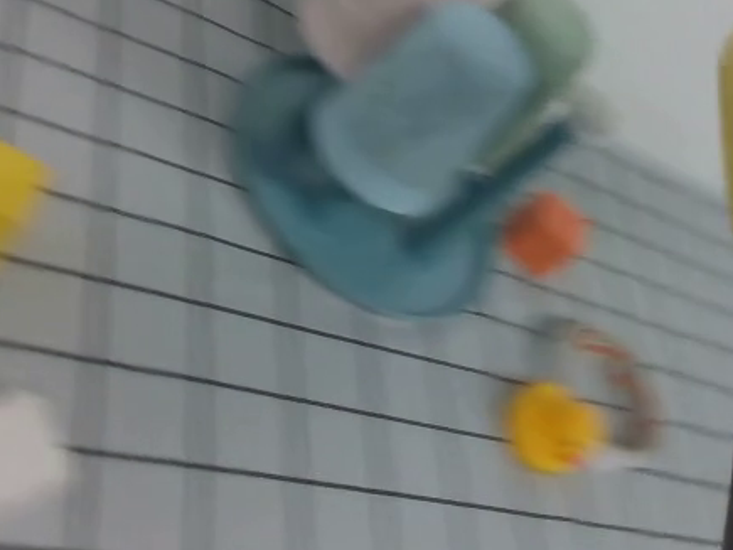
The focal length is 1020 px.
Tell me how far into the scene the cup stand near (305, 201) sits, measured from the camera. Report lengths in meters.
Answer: 0.515 meters
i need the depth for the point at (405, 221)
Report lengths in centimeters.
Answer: 55.4 centimeters
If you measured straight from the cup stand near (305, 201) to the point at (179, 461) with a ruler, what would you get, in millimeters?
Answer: 165 millimeters
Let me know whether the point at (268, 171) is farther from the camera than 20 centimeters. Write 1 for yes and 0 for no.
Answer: 1
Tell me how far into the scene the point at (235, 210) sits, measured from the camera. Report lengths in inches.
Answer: 19.3 inches
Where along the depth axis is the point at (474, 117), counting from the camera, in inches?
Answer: 17.0 inches
